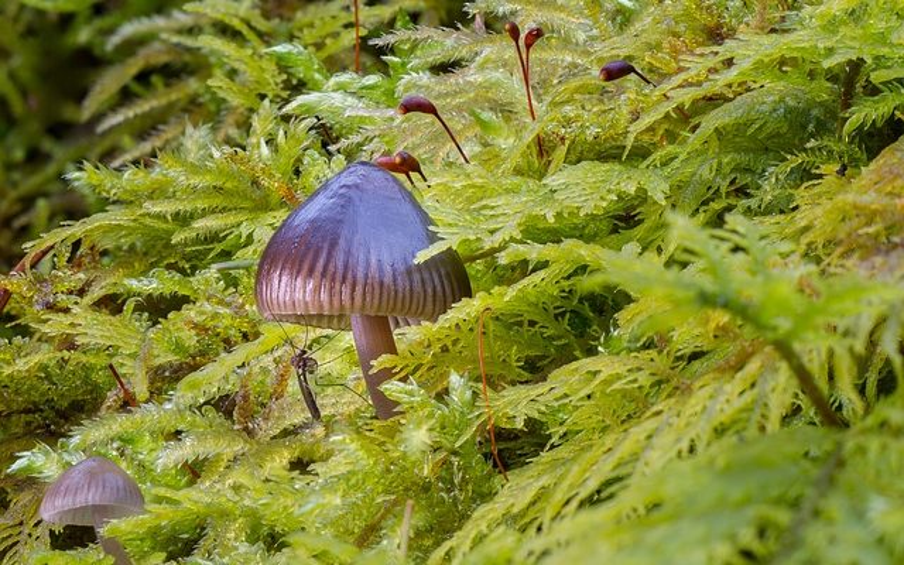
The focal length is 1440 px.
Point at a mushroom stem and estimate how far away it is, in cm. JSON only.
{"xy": [369, 352], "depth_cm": 10.1}
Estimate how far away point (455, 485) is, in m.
0.090
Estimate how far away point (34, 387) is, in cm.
11.9
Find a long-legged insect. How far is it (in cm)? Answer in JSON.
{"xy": [311, 367], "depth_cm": 10.6}
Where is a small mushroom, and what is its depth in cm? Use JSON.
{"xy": [358, 267], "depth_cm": 9.5}
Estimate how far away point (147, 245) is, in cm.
13.0
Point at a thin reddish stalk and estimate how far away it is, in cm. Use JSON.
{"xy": [488, 397], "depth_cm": 9.2}
